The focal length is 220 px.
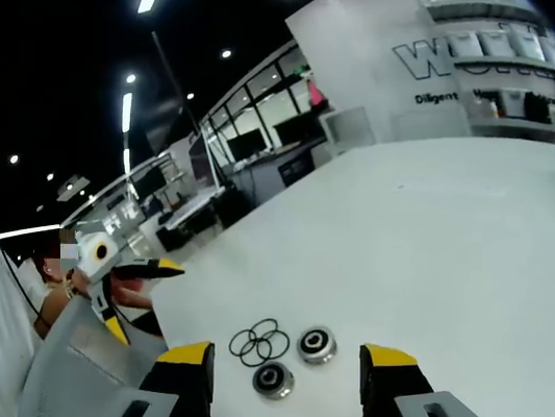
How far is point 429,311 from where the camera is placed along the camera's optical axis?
7.08 inches

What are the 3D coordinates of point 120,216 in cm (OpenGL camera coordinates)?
(-375.5, -5.1, -429.9)

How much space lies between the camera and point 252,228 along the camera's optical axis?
62.7 cm

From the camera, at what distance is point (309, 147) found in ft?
7.678

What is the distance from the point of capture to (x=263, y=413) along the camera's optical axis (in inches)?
5.81

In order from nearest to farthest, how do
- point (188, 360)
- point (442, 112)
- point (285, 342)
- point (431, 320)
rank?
point (188, 360) < point (431, 320) < point (285, 342) < point (442, 112)

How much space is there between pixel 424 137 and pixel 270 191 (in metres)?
1.701

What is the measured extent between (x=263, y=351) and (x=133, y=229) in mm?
5445

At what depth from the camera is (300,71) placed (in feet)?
9.925

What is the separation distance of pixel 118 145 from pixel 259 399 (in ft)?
16.119

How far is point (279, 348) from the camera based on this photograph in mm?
224

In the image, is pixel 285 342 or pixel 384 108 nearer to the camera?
pixel 285 342

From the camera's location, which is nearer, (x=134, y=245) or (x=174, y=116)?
(x=174, y=116)

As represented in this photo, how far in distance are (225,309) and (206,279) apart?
0.143 metres

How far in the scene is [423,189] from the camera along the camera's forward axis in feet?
1.421

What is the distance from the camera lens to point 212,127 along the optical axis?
4.832 meters

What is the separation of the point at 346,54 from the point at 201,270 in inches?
99.36

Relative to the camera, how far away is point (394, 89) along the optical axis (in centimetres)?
186.4

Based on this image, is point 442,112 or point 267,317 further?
point 442,112

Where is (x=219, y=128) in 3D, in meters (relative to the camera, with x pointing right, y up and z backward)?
(-1.338, 1.861, -4.738)

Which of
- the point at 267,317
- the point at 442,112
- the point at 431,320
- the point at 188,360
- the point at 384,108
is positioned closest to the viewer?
the point at 188,360

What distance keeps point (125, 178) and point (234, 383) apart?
18.853 ft

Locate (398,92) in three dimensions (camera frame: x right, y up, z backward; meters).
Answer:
(1.244, 1.288, -1.856)
